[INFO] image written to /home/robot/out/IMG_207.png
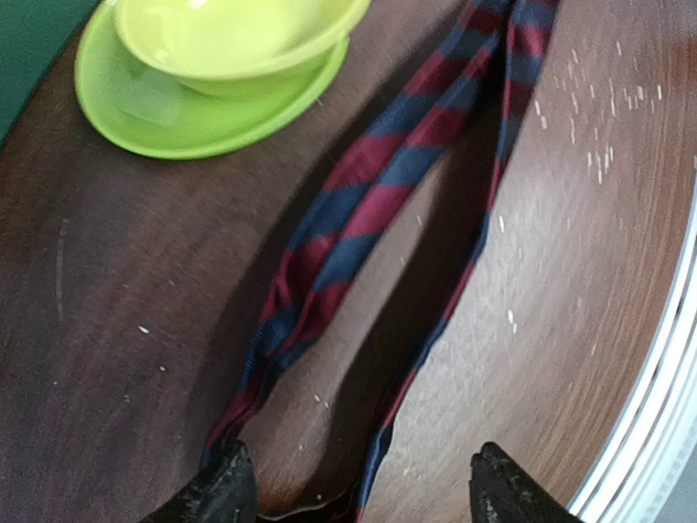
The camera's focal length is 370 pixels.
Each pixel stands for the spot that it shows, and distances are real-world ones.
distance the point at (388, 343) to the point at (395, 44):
16.6 cm
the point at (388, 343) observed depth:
17.9 cm
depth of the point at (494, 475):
7.1 cm
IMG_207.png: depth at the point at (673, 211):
20.9 cm
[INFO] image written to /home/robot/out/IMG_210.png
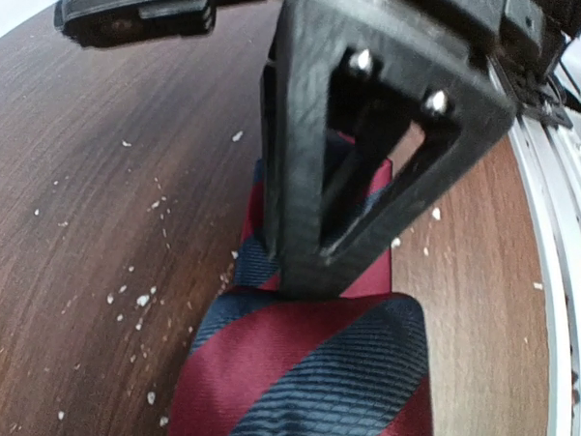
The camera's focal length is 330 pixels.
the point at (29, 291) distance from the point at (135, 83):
16.8 cm
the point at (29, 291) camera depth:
11.8 cm
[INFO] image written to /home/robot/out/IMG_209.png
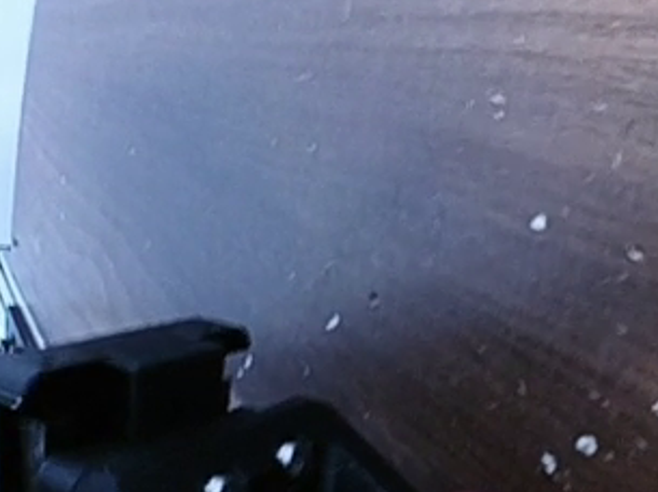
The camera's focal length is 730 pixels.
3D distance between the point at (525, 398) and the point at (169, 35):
22.5 cm
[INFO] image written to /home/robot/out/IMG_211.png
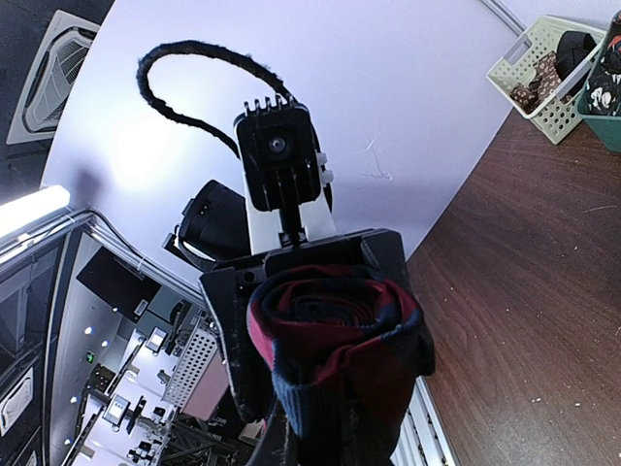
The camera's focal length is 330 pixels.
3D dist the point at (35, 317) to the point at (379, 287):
477.4 cm
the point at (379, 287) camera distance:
12.1 cm
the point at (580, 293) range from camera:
29.2 cm
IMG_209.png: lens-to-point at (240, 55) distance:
23.8 cm
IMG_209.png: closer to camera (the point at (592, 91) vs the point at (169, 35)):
The point at (592, 91)
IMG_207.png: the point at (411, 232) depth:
18.3 cm
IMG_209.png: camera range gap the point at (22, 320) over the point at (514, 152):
44.2 cm
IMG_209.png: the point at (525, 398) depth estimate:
13.4 cm
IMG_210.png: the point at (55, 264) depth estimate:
12.7 cm
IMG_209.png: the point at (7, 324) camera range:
60.2 cm
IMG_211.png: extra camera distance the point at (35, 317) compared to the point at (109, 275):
223.7 cm
